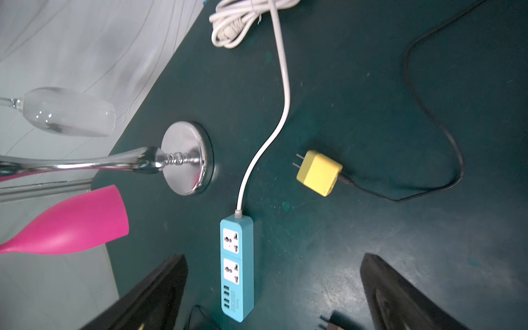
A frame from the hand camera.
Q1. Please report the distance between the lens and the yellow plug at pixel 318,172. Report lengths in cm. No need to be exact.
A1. 24 centimetres

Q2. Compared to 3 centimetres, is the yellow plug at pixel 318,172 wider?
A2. Yep

